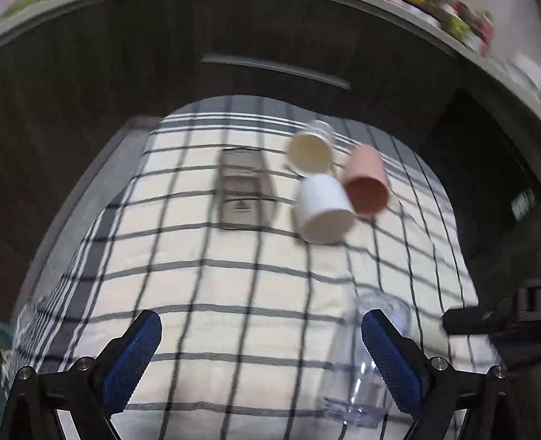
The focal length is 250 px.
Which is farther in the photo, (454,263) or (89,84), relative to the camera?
(89,84)

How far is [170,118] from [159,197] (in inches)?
8.07

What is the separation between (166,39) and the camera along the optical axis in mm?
735

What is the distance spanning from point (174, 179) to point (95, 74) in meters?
0.821

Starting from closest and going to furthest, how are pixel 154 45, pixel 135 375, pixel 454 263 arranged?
pixel 135 375, pixel 454 263, pixel 154 45

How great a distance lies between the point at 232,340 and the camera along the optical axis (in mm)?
217

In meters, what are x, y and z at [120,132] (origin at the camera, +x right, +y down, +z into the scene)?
(-0.720, -0.447, 0.998)

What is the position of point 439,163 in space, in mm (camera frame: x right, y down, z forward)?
(672, -239, 804)

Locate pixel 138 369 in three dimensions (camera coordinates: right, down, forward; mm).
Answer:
(-52, 58, 74)

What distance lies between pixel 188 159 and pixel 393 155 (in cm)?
40.5

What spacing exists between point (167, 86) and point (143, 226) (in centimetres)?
93.3

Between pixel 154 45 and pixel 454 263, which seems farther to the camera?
pixel 154 45

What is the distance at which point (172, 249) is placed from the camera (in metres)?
0.264

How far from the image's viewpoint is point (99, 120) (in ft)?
2.622

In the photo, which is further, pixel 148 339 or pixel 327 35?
pixel 327 35

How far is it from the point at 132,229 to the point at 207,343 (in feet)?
0.538

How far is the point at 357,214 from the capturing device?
34.3cm

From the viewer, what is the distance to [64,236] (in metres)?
0.713

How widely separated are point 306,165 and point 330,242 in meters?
0.126

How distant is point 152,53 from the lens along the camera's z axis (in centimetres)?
78.2

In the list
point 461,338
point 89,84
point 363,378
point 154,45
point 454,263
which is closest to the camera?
point 363,378

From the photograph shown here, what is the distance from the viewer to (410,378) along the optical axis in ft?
0.195

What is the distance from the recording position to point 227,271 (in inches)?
10.29
